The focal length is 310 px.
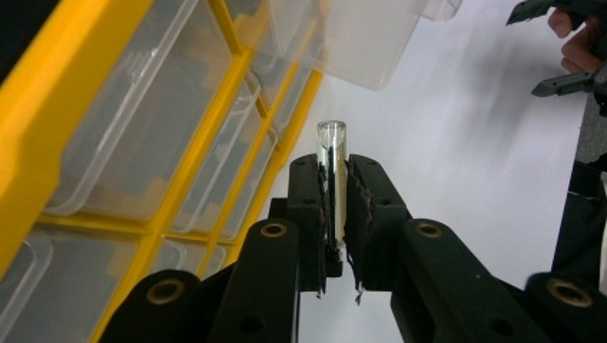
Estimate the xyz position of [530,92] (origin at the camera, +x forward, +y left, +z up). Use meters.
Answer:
(0.414, -0.305, 0.107)

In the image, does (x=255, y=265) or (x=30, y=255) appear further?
(x=30, y=255)

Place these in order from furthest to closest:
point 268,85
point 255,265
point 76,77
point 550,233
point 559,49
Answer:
point 559,49 > point 550,233 > point 268,85 > point 76,77 > point 255,265

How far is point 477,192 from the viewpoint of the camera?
38.5 cm

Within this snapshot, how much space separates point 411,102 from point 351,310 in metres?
0.28

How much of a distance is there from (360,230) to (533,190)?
1.322ft

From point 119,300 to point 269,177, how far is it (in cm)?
22.7

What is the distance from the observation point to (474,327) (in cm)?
4.7

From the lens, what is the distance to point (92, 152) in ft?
0.35

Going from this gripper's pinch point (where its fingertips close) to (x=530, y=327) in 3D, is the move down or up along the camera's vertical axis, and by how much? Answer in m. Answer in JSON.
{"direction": "down", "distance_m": 0.016}

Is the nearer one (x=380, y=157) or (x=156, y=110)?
(x=156, y=110)

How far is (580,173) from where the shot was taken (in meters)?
0.54

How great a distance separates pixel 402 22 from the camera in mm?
136

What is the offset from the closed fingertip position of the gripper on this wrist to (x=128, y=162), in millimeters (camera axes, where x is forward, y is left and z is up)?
(28, 90, 12)

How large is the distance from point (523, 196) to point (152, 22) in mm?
431

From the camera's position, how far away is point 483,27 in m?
0.44

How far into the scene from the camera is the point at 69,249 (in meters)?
0.13

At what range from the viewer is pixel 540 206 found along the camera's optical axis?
0.38 m

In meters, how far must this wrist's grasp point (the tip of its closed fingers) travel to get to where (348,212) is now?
0.02

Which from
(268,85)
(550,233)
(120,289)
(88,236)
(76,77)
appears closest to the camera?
(76,77)

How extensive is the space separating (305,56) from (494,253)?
1.099 ft

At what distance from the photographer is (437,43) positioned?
437 mm

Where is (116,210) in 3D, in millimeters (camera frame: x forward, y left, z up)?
(146, 89, -18)

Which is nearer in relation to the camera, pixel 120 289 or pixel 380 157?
pixel 120 289

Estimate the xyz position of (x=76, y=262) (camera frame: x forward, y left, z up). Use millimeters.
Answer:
(133, 98, -39)

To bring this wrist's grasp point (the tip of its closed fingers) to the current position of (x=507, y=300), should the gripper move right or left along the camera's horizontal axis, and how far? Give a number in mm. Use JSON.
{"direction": "right", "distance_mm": 25}

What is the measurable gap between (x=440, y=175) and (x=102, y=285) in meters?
0.37
